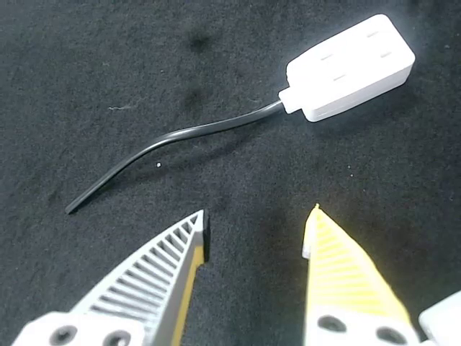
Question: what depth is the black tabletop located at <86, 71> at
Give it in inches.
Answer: The black tabletop located at <86, 71> sits about 8.2 inches away.

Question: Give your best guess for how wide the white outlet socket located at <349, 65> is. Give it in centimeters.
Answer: Somewhere near 3.3 centimeters.

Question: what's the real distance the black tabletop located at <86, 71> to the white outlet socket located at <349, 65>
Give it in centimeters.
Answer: Somewhere around 15.7 centimeters.

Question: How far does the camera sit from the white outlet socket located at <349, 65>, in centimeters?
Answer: Roughly 14.6 centimeters from the viewpoint.

